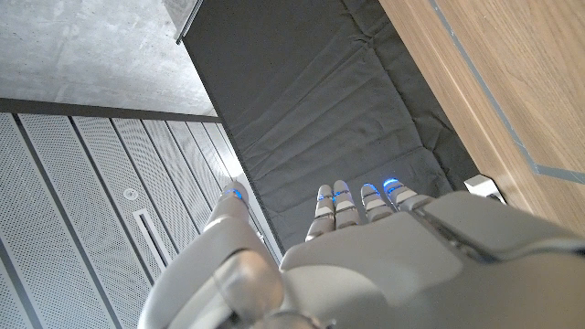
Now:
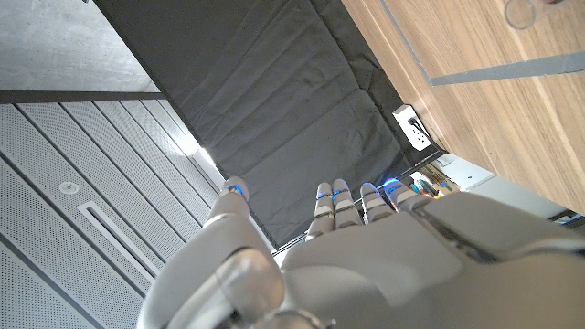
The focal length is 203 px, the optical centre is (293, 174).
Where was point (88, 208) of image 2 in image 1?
[140, 215]
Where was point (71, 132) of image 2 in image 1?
[144, 146]
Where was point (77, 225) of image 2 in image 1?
[129, 229]
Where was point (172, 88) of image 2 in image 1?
[231, 120]
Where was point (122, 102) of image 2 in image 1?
[187, 123]
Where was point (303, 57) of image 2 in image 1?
[361, 107]
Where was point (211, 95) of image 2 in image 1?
[264, 131]
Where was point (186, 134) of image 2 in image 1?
[235, 160]
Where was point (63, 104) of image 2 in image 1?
[143, 121]
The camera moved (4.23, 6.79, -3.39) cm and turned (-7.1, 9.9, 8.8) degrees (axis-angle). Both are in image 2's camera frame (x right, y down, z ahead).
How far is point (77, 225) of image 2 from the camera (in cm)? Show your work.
In image 1: (129, 229)
Lens distortion: small
Without the rotation = (129, 229) rotated by (7.1, -9.9, -8.8) degrees = (80, 240)
Shift in y = 240 - 225 = 15 px
Pixels from centre = 240 - 174 = 66 px
Depth = (focal length * move down - pixels from centre * move ahead) / shift = (203 * 6.79 - 66 * (-3.39)) / 15 = (1378.37 - (-223.74)) / 15 = 1602.11 / 15 = 106.8 cm
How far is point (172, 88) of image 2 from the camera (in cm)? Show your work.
In image 1: (231, 120)
Lens distortion: small, but non-square pixels can throw off triangulation
Depth by eye: about 101.2 cm
